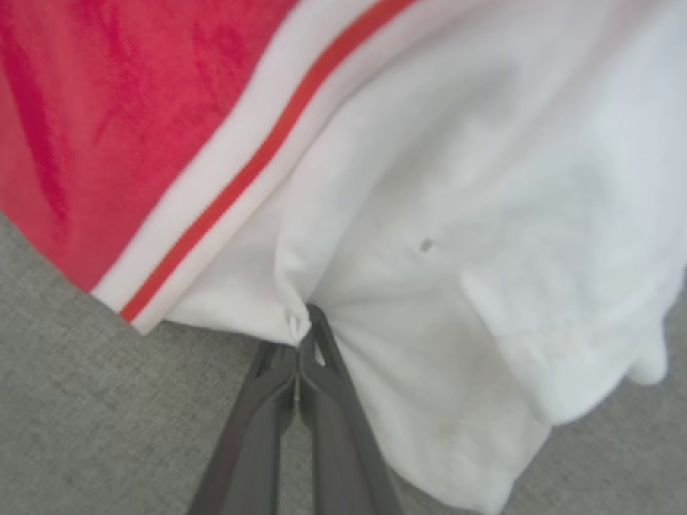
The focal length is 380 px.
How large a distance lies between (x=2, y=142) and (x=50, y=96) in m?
0.017

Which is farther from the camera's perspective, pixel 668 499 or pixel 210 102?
pixel 668 499

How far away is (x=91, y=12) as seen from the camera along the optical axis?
71mm

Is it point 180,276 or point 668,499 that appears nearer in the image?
point 180,276

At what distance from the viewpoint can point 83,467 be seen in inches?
3.71

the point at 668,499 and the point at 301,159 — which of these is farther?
the point at 668,499

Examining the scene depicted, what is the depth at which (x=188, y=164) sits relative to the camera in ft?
0.252

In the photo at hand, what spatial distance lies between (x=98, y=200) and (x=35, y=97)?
0.027 m

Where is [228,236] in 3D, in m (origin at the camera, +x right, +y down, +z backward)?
(-0.026, -0.005, -0.082)

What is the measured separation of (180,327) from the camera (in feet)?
0.297

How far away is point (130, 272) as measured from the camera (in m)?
0.080

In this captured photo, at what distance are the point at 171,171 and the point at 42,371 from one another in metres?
0.065

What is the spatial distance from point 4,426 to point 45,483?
20 mm

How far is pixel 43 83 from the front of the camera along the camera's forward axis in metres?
0.073

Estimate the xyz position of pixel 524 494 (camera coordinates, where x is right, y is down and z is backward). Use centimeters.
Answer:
(5.0, 6.5, -11.1)

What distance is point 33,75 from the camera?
0.237 ft

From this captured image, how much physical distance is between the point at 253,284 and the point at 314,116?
4.0 cm

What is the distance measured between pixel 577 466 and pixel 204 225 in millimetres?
119

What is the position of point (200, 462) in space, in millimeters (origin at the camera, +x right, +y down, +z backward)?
(-39, 56, -97)

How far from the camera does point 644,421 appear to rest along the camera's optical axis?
0.112 metres

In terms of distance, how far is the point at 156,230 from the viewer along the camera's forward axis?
0.079m
